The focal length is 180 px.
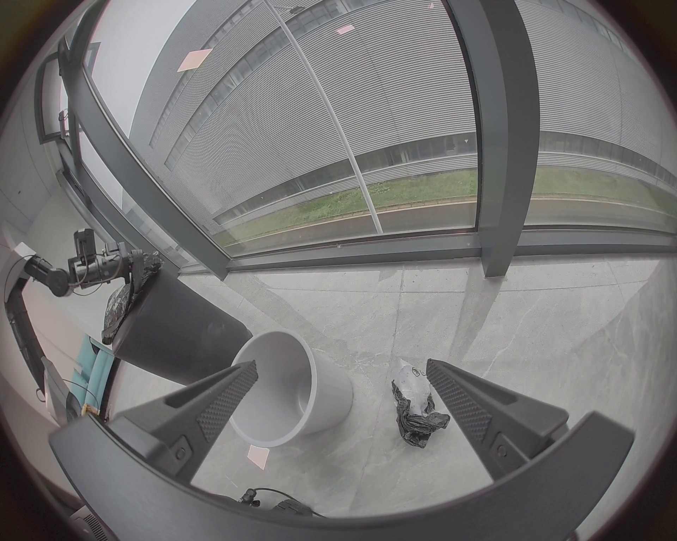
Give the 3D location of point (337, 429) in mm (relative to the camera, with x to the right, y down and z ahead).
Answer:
(-1, 409, 383)

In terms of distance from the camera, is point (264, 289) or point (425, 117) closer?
point (425, 117)

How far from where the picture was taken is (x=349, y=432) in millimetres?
368

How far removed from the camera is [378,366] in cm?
45.0

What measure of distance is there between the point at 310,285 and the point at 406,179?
529mm

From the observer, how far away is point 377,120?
359 millimetres

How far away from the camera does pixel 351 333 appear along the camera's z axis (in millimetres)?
545

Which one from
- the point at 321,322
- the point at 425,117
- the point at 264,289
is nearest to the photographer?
the point at 425,117

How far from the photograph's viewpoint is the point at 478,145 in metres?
0.316

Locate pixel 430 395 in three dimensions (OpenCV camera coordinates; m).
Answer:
(0.207, 0.275, 0.334)

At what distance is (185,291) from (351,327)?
538 mm

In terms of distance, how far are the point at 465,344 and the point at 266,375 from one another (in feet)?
1.665

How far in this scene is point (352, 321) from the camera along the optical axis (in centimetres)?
56.9

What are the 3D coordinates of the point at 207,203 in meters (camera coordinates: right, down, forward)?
(-0.667, -0.349, 0.779)

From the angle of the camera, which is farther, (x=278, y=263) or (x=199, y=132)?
(x=278, y=263)

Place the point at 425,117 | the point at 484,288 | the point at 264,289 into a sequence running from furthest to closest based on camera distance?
the point at 264,289 > the point at 484,288 > the point at 425,117

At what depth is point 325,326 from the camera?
60.0cm

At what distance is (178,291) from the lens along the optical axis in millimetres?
438

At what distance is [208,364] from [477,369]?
74.9cm

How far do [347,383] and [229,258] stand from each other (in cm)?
116.0

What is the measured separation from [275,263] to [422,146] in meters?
0.799

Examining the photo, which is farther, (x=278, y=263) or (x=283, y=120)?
(x=278, y=263)

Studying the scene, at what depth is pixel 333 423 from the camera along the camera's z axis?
1.131ft
